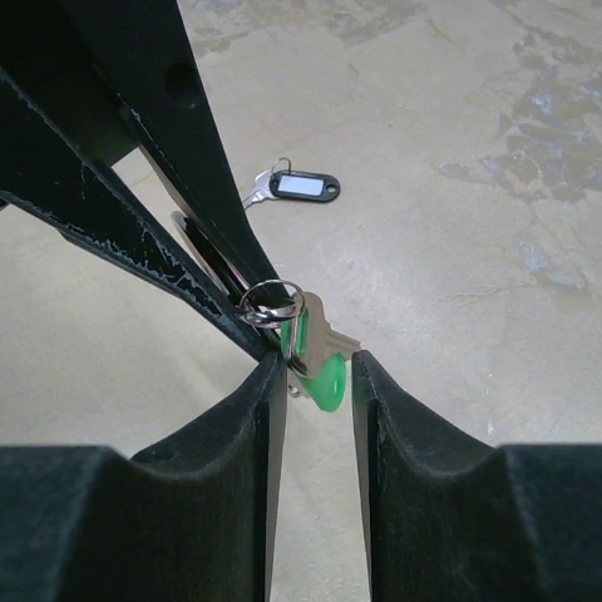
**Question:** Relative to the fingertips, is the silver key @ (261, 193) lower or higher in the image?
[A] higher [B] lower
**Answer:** A

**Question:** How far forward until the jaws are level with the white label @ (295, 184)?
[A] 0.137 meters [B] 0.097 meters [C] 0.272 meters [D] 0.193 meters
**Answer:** D

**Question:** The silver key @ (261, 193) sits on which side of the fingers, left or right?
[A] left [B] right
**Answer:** A

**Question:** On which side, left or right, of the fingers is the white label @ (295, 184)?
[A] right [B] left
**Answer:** B

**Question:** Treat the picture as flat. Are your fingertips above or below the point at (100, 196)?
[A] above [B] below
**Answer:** B

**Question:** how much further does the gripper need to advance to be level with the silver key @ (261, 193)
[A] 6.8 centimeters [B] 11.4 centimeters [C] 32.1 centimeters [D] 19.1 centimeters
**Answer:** D

